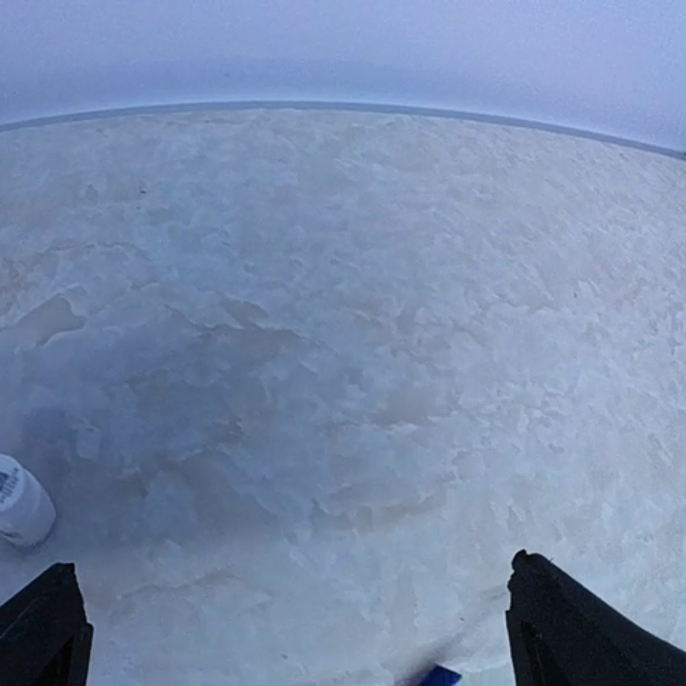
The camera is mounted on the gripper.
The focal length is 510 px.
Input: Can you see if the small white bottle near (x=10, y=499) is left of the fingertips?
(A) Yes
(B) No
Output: A
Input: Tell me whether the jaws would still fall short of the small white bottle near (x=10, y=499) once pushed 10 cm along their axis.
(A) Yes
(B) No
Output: B
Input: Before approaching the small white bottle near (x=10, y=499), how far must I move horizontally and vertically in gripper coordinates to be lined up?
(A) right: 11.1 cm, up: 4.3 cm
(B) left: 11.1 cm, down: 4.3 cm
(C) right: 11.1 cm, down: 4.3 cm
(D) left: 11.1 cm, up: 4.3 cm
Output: B
